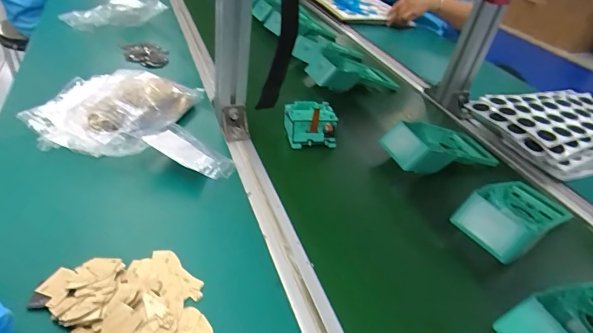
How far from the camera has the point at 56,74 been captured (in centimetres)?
129.8

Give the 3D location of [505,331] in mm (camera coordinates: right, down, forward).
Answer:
(189, 149, 338)

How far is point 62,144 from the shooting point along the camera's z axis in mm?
466

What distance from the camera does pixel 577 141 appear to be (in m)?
0.58

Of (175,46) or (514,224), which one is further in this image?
(175,46)

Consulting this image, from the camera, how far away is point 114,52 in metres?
0.79

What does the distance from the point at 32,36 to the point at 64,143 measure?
1.11 metres

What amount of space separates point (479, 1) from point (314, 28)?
45.2 centimetres

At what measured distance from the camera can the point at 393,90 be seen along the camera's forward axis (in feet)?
2.51

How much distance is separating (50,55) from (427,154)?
135.6 cm

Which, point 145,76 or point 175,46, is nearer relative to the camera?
point 145,76

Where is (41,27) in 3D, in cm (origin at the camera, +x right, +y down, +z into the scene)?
(-88.0, -48.1, 127.6)

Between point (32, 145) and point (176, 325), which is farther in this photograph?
point (32, 145)

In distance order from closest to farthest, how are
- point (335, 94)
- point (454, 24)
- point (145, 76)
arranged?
point (145, 76)
point (335, 94)
point (454, 24)

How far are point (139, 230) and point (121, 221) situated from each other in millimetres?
26

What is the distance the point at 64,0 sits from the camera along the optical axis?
1.24 m

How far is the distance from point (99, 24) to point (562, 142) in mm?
908

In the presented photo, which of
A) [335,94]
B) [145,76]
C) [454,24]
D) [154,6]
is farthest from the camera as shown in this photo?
[454,24]

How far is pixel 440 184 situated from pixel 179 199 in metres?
0.37

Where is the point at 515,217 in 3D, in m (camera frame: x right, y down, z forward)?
(0.279, 0.065, 0.475)

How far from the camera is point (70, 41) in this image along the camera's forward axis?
4.184 feet

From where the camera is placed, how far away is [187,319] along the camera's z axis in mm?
328

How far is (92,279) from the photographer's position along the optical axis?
1.102ft
